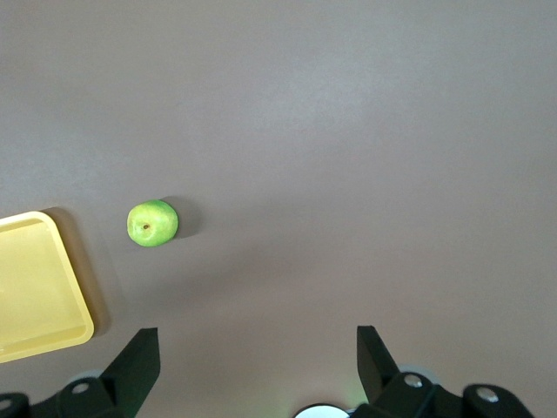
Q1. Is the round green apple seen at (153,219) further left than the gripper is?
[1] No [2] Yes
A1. [2] Yes

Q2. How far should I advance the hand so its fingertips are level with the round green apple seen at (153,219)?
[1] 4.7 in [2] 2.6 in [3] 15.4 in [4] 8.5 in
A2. [3] 15.4 in

